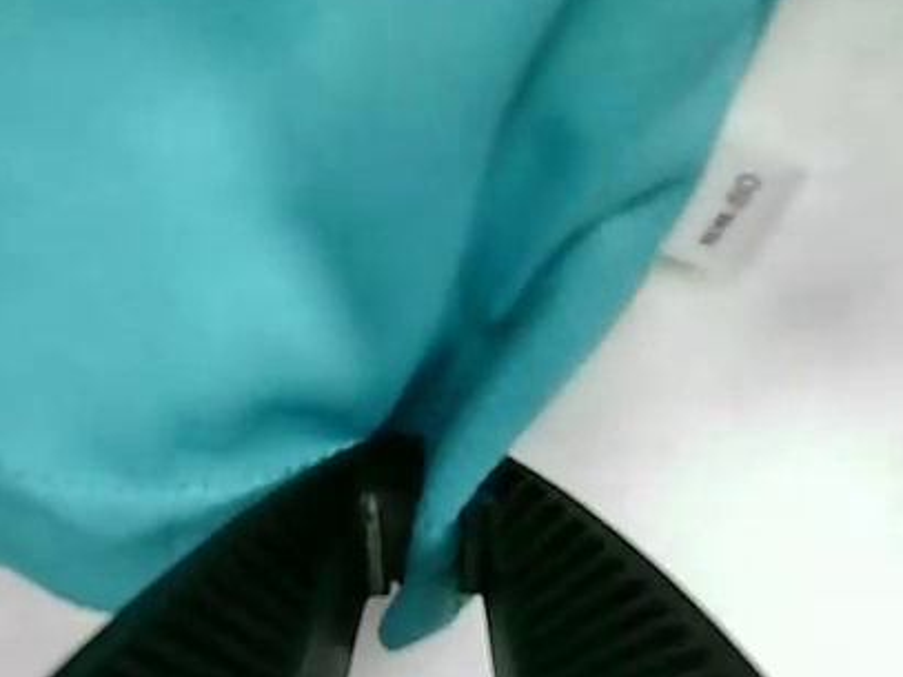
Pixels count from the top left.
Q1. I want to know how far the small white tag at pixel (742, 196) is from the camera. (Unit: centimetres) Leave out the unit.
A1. 10

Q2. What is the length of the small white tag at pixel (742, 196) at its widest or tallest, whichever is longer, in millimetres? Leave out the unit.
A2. 13

